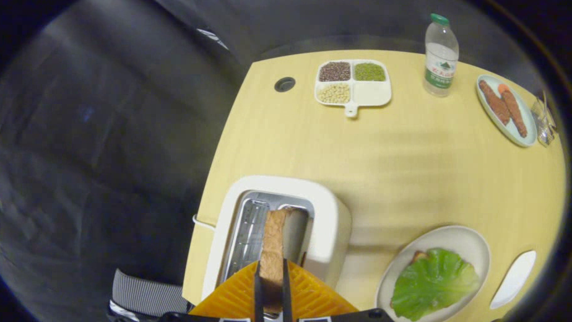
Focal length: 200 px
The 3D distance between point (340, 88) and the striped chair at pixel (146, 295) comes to 83.2 cm.
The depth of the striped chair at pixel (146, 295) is 36.7 cm.
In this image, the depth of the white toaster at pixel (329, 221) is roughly 15.6 cm.
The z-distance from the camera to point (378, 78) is 37.1 cm.
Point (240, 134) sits 47.9 cm from the camera.
